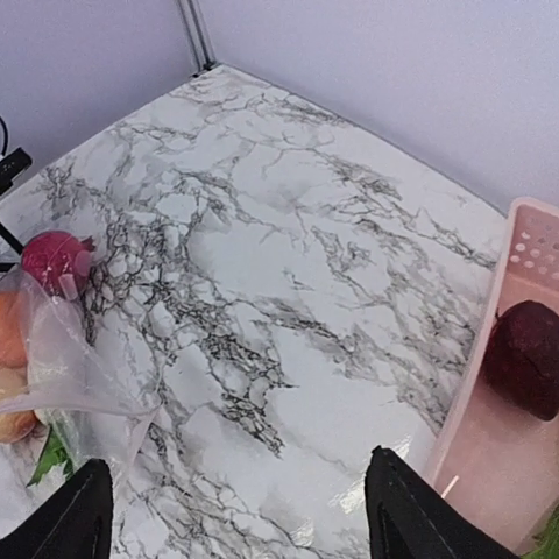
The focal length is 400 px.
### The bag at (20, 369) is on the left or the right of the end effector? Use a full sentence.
The side of the gripper that the bag at (20, 369) is on is the left.

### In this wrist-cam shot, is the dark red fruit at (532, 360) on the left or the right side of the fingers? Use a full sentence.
Aligning the TCP with the dark red fruit at (532, 360) requires a shift to the right.

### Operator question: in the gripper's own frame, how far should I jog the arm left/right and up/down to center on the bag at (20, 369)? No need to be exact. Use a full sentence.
The sideways and vertical offset from the gripper's axis to the bag at (20, 369) is 8 in left and 5 in down.

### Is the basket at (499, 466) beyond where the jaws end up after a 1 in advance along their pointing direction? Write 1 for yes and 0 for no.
1

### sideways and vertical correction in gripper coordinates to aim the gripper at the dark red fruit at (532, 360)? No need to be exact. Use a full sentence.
Aligning the claw with the dark red fruit at (532, 360) in the gripper frame takes 8 in right and 2 in down.

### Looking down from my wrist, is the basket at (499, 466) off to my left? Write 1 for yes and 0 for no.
0

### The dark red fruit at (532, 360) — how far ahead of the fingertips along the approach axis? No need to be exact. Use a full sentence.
Counting only the direction the gripper points, the dark red fruit at (532, 360) is ahead of the jaw tips by 4 in.

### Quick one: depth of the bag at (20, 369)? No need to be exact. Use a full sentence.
Along the camera's viewing axis, the bag at (20, 369) is 13 in out.

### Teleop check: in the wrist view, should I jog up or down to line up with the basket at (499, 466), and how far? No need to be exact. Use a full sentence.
Aligning the fingers with the basket at (499, 466), as seen in the wrist camera, takes a vertical move of 5 in down.

